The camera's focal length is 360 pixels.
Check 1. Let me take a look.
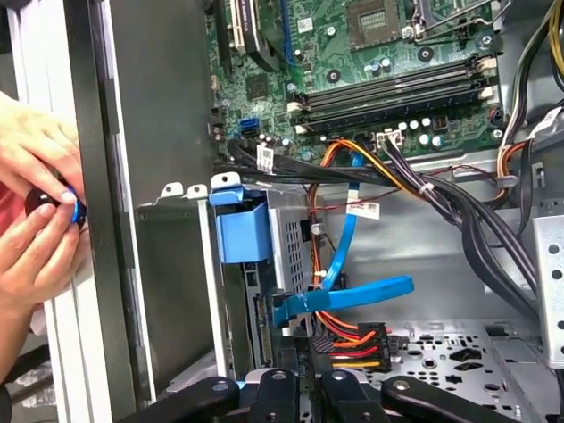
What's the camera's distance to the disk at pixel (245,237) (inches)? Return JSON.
{"answer_in": 7.3}
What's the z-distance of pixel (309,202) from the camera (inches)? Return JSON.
{"answer_in": 10.3}
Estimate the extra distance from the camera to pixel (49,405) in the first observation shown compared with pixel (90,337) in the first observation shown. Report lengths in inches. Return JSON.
{"answer_in": 42.0}
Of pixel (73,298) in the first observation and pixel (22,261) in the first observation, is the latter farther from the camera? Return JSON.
{"answer": false}
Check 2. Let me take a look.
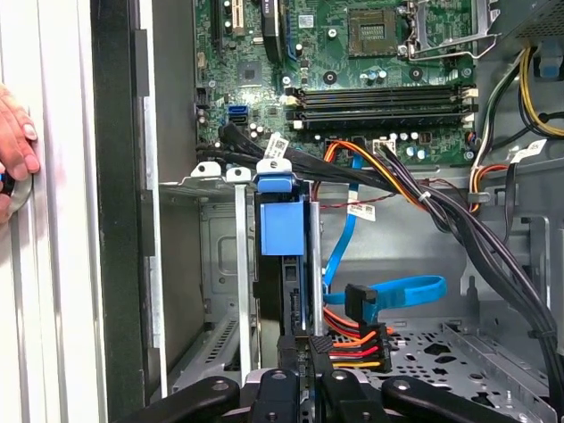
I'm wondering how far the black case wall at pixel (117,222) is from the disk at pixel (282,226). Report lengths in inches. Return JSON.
{"answer_in": 3.0}
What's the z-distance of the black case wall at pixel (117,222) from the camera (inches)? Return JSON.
{"answer_in": 6.4}
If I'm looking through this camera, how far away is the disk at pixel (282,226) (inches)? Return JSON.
{"answer_in": 6.9}
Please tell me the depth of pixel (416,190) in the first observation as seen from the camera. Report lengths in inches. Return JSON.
{"answer_in": 9.3}
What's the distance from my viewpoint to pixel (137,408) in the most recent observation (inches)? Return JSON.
{"answer_in": 6.4}
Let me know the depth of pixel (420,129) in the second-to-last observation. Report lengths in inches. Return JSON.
{"answer_in": 11.2}
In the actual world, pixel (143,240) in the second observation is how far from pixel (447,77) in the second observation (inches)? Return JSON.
{"answer_in": 11.3}
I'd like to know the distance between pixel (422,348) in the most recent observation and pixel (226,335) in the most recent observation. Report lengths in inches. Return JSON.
{"answer_in": 6.2}
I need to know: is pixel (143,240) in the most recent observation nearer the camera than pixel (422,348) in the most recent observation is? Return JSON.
{"answer": true}
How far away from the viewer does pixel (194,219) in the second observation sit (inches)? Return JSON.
{"answer_in": 12.2}
